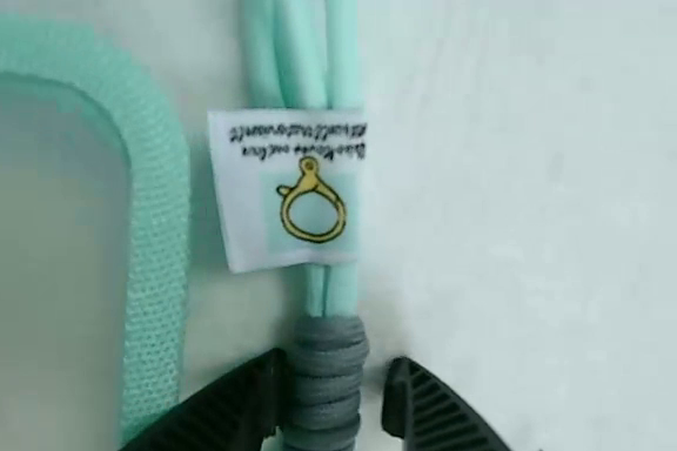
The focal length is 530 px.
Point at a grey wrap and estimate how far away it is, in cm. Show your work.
Position in the image: (328, 352)
Edge pixels: (292, 396), (360, 401)
Size in the image = √((360 − 292)² + (401 − 396)²) = 68 px
Physical size ≈ 1.6 cm
Depth = focal length × physical size / size in the image = 530 × 1.6 / 68 = 12.5 cm
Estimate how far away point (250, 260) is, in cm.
11.8
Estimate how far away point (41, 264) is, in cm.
11.5
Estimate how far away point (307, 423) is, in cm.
11.9
